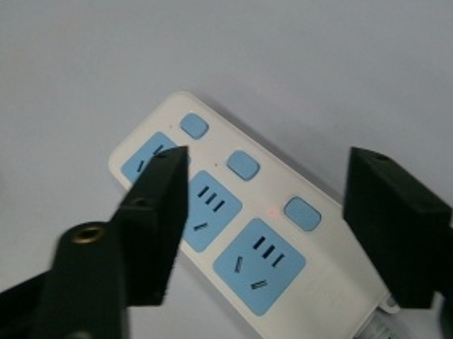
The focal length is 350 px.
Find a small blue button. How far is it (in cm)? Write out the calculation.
Position in the image: (302, 214)
Endpoints: (288, 202), (317, 225)
Apparent size = √((317 − 288)² + (225 − 202)²) = 37 px
Actual size ≈ 1.8 cm
Distance from the camera = focal length × actual size ÷ apparent size = 350 × 1.8 ÷ 37 = 17.0 cm
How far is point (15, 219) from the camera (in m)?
0.252
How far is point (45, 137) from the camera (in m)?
0.281
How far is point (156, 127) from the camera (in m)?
0.218
